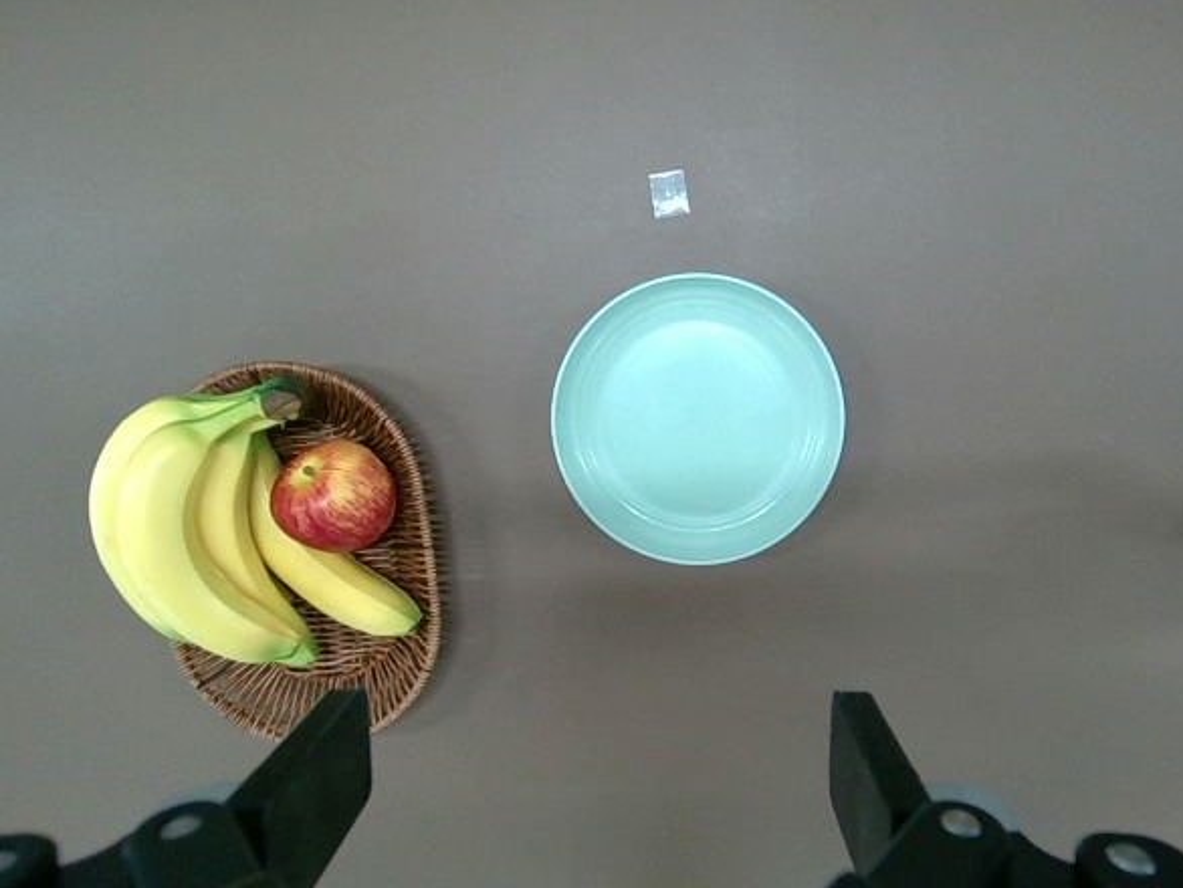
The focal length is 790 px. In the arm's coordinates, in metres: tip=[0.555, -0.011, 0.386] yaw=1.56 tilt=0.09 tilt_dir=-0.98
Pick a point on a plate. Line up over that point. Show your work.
Plate: at (697, 398)
Where the gripper would land: (679, 424)
Error right in the picture ≈ 0.013 m
Error up in the picture ≈ 0.018 m
Picture right, in the arm's axes = (cos(yaw), sin(yaw)) = (cos(1.56), sin(1.56)) = (0.011, 1.000)
Picture up, in the arm's axes = (-sin(yaw), cos(yaw)) = (-1.000, 0.011)
Move = error right * picture right + error up * picture up = 0.013 * (0.011, 1.000) + 0.018 * (-1.000, 0.011) = (-0.018, 0.013) m
Goal = tip + move = (0.555, -0.011) + (-0.018, 0.013) = (0.537, 0.002) m
Length of the move = sqrt((-0.018)^2 + 0.013^2) = 0.022 m
Lined up before moving (within 0.02 m)? 0.022 >= 0.02, so no
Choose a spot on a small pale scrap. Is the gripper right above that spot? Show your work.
Small pale scrap: at (671, 200)
Where the gripper would land: (679, 424)
Error right in the picture ≈ -0.005 m
Error up in the picture ≈ 0.154 m
Picture right, in the arm's axes = (cos(yaw), sin(yaw)) = (cos(1.56), sin(1.56)) = (0.011, 1.000)
Picture up, in the arm's axes = (-sin(yaw), cos(yaw)) = (-1.000, 0.011)
Move = error right * picture right + error up * picture up = -0.005 * (0.011, 1.000) + 0.154 * (-1.000, 0.011) = (-0.154, -0.003) m
Goal = tip + move = (0.555, -0.011) + (-0.154, -0.003) = (0.401, -0.014) m
Length of the move = sqrt((-0.154)^2 + (-0.003)^2) = 0.154 m
Lined up (within 0.02 m)? 0.154 >= 0.02, so no
